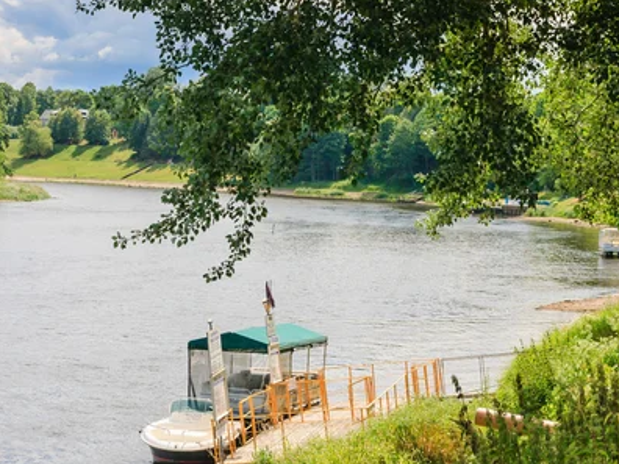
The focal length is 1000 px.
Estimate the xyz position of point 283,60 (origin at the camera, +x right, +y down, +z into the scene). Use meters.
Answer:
(-0.23, -1.56, 9.03)

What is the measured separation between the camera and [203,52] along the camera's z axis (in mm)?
9617

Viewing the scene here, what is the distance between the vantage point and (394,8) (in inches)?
386

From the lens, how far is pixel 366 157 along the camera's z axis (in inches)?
449

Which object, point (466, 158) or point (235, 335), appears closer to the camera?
point (466, 158)

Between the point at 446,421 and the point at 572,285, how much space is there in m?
39.7

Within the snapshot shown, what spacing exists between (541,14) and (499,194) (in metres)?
2.21

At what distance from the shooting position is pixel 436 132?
550 inches

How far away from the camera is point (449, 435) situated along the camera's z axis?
52.4ft

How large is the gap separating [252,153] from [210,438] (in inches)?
618

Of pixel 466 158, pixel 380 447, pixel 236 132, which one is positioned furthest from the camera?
pixel 380 447

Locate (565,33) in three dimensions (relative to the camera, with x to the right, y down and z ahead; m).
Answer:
(2.83, -2.20, 10.98)

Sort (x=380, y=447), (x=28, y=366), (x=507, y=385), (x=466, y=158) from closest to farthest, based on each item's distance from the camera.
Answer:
(x=466, y=158)
(x=380, y=447)
(x=507, y=385)
(x=28, y=366)

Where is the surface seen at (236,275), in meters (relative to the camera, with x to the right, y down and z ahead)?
(-4.20, 2.53, 57.94)

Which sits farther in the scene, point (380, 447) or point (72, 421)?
point (72, 421)

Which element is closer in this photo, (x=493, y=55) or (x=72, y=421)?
(x=493, y=55)

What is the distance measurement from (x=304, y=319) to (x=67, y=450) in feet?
60.0

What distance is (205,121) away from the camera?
919 cm

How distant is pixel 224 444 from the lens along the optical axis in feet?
76.3

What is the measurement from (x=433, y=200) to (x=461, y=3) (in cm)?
353

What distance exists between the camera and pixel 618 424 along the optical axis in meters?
5.82

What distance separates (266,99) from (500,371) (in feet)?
74.6

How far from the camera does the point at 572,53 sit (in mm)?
10645
